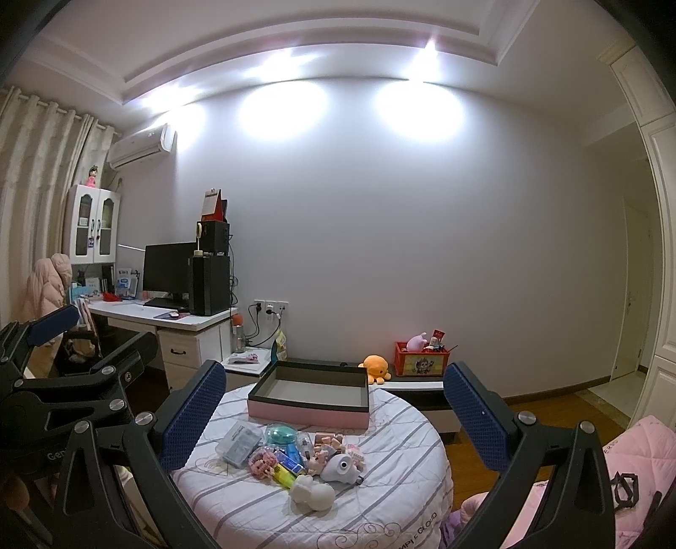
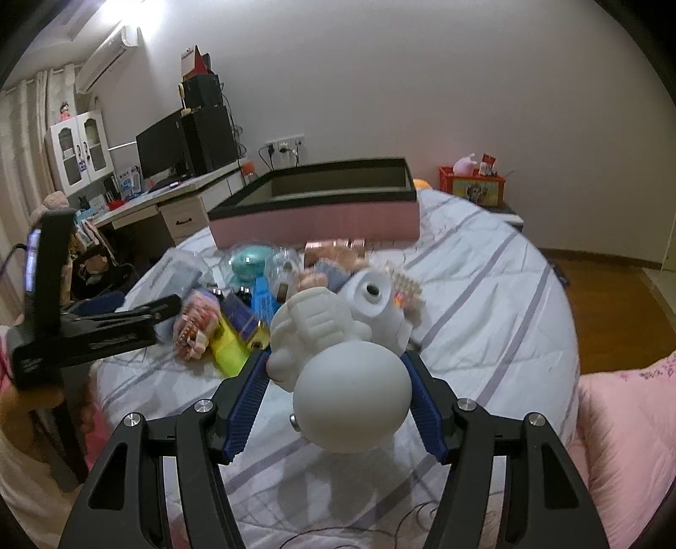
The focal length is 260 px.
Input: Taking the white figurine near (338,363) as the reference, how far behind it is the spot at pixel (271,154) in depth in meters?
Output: 1.24
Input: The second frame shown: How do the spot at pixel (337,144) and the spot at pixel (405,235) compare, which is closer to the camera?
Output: spot at pixel (405,235)
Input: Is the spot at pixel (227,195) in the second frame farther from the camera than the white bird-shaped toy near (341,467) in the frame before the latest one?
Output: Yes.
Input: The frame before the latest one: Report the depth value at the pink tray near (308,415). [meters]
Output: 0.52
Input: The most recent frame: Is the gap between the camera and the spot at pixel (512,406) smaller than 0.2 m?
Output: Yes.
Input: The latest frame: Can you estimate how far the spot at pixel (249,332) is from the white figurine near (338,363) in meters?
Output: 0.10
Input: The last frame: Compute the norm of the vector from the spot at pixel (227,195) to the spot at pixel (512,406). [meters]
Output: 1.38
